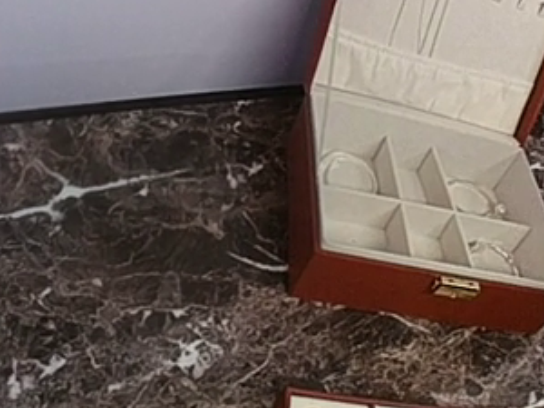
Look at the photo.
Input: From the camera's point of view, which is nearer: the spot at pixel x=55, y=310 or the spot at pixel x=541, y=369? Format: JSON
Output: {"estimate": "spot at pixel x=55, y=310"}
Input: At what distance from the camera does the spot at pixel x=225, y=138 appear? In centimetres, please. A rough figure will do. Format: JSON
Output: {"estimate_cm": 56}
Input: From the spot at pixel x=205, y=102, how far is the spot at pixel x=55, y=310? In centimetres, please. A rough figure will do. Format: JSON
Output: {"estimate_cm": 27}
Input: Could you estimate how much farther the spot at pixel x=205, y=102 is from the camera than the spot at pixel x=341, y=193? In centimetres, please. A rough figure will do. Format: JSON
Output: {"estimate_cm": 8}
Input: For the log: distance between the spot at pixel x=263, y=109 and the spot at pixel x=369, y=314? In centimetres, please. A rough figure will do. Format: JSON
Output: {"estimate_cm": 23}
